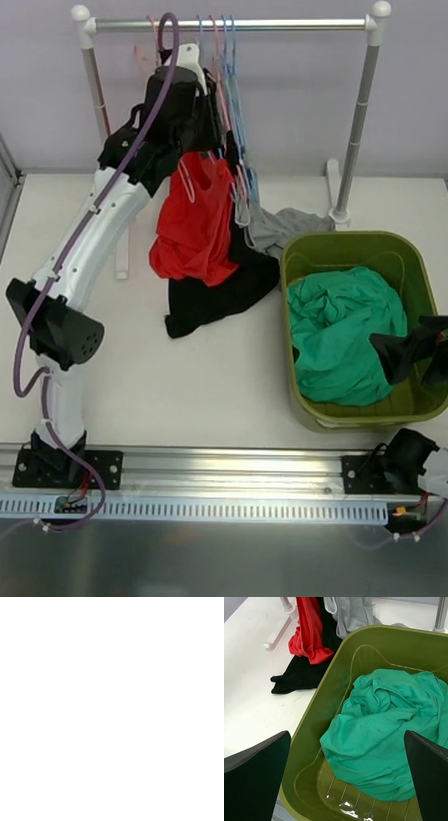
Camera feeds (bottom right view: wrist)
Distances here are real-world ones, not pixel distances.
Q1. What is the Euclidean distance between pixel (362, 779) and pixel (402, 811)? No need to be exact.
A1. 10 cm

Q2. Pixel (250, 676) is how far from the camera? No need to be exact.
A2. 66 cm

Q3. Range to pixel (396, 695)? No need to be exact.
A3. 38 cm

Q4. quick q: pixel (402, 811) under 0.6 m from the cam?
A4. Yes

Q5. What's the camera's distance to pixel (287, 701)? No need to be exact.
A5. 58 cm

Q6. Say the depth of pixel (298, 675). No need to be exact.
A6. 58 cm

